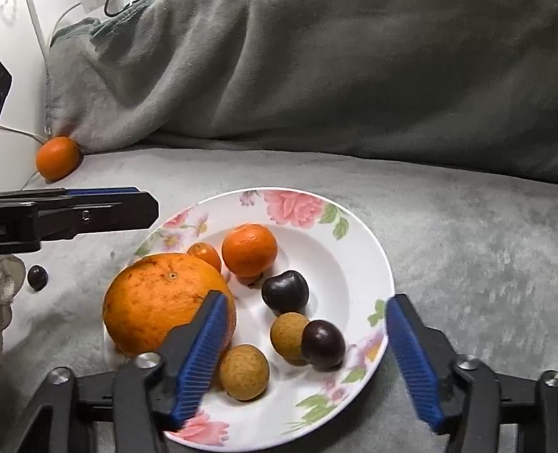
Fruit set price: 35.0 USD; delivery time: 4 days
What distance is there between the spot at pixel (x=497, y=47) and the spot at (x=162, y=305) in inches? 11.4 in
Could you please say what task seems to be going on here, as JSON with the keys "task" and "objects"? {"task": "picking up or placing fruit with a gripper", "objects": ["fruit-like items", "plate"]}
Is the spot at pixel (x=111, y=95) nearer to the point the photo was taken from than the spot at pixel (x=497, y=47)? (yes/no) no
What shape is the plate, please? The plate is round.
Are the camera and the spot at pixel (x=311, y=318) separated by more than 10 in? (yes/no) no
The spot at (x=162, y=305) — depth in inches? 5.6 in
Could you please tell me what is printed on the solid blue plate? The plate is actually white rather than solid blue, and it has pink flowers and green leaves printed on it.
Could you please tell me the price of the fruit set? The fruit set costs 35.0 USD.
